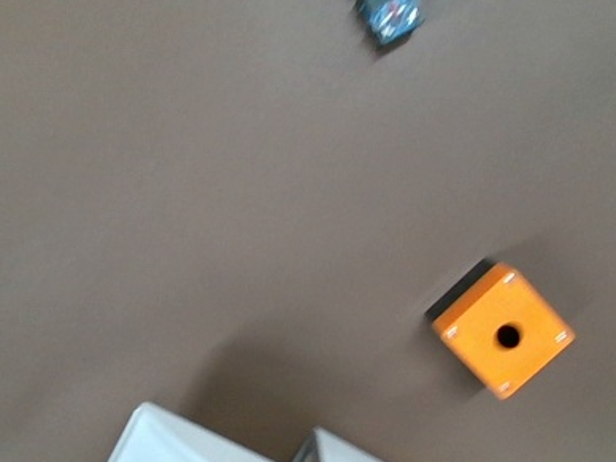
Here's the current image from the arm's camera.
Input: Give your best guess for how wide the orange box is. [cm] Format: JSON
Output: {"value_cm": 9.9}
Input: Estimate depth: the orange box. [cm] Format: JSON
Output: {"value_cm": 46.6}
